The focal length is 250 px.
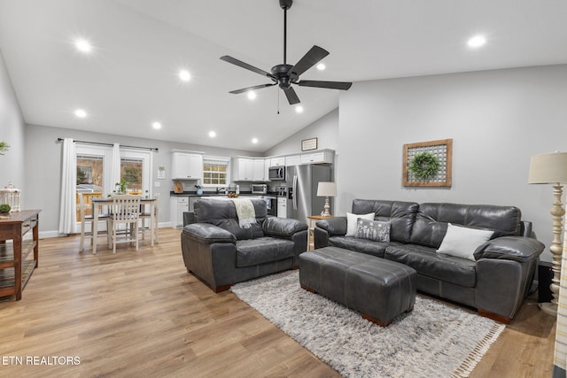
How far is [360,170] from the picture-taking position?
4422 mm

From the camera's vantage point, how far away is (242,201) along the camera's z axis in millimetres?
3576

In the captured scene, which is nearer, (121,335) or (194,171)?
(121,335)

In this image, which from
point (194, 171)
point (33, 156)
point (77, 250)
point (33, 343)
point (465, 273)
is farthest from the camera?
point (194, 171)

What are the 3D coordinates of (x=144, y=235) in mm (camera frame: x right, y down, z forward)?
(-3096, 1029, 5641)

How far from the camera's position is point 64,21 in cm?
298

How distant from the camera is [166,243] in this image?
16.0ft

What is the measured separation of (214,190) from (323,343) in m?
6.25

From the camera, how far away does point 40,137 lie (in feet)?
16.6

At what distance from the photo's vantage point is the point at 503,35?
2.48 metres

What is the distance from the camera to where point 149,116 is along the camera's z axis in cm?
536

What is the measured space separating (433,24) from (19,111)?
634 cm

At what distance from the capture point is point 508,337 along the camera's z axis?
193 centimetres

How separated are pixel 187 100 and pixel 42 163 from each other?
3175 millimetres

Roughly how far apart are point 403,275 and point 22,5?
472 centimetres

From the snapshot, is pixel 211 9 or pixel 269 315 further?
pixel 211 9

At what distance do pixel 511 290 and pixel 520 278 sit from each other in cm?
12

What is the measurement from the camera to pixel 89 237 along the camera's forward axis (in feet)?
16.5

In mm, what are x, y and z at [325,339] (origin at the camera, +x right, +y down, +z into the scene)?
(307, 1100, 1845)

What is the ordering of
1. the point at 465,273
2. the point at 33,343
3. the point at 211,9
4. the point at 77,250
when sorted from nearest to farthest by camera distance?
1. the point at 33,343
2. the point at 465,273
3. the point at 211,9
4. the point at 77,250

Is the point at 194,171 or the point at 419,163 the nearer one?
the point at 419,163

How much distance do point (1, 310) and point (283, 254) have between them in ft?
8.63

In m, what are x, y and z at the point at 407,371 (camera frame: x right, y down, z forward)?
(0.75, 1.11, 1.54)
